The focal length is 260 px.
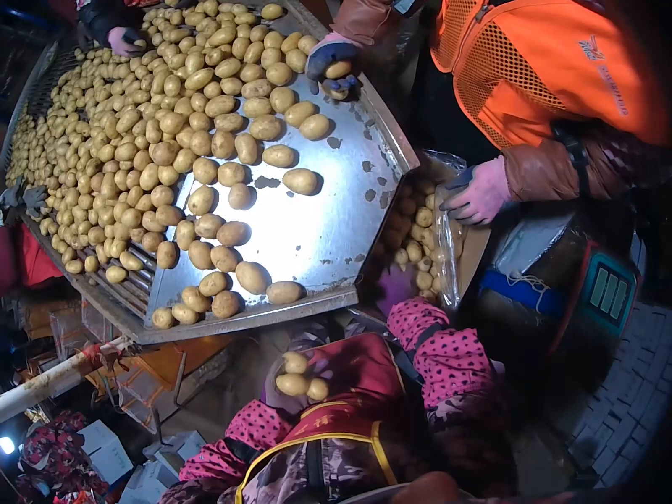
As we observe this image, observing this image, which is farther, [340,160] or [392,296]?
[392,296]

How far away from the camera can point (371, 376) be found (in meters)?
0.60

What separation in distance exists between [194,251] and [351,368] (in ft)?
1.54

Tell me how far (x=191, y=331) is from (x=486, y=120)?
30.38 inches

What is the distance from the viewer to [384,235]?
0.67 metres

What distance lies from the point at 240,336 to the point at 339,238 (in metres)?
1.03

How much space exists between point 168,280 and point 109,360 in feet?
0.88

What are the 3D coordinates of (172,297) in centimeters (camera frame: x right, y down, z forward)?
(-38.2, 10.8, 51.7)

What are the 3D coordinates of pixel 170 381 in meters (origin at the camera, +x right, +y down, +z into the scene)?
(-0.527, 0.430, 0.638)

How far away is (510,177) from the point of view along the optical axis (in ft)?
1.17

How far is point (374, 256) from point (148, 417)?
1.12 meters

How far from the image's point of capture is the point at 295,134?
0.49 meters

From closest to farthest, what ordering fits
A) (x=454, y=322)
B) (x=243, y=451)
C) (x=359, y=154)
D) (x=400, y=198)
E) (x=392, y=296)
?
(x=243, y=451)
(x=359, y=154)
(x=392, y=296)
(x=400, y=198)
(x=454, y=322)

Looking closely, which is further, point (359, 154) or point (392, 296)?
point (392, 296)

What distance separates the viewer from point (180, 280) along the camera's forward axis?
0.51 m

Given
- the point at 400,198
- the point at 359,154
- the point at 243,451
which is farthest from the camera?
the point at 400,198

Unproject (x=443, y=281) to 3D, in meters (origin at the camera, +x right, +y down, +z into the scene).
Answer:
(0.256, 0.069, 0.571)

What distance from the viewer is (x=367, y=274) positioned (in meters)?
0.66

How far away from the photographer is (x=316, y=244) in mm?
511

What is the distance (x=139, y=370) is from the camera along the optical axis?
0.77 meters

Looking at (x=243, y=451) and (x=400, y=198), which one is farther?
(x=400, y=198)

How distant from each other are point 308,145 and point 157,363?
90.8 centimetres

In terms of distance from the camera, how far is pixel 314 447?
222mm
